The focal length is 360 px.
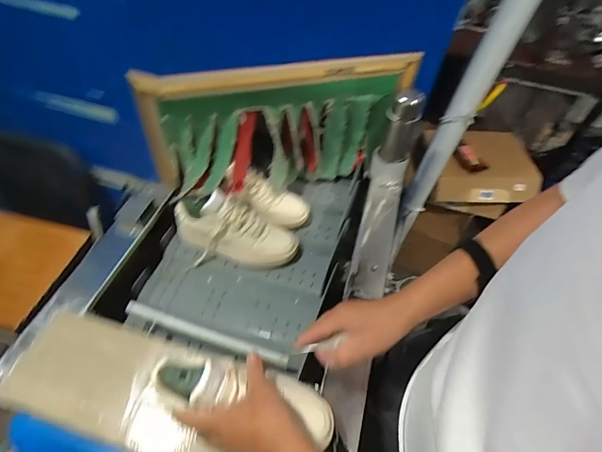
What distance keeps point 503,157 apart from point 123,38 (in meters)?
1.150

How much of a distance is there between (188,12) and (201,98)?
188 millimetres

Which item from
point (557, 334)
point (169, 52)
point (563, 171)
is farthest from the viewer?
point (563, 171)

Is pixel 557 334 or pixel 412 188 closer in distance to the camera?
pixel 557 334

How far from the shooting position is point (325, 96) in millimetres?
765

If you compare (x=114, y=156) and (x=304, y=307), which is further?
(x=114, y=156)

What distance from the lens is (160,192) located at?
0.903 metres

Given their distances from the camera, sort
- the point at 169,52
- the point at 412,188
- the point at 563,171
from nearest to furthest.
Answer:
the point at 169,52 < the point at 412,188 < the point at 563,171

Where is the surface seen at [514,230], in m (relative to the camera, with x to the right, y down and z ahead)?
(0.259, 0.005, 0.435)

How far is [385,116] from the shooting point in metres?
0.844

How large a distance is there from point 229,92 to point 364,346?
520mm

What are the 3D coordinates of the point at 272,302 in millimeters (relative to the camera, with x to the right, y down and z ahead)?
(-60, 160, 749)

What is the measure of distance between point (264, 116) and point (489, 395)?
2.082ft

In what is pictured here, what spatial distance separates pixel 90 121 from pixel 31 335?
0.441 meters

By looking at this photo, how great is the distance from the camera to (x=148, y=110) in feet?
2.289

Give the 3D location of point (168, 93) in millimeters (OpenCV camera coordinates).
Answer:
(-241, -242, 655)

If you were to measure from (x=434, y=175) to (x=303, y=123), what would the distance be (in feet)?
1.505

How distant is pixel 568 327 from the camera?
0.810 feet

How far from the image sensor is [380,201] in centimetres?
92.4

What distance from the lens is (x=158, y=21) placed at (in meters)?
0.555

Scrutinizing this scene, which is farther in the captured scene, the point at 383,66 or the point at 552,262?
the point at 383,66

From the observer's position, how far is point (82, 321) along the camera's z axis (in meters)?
0.628

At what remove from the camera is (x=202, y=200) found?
767mm
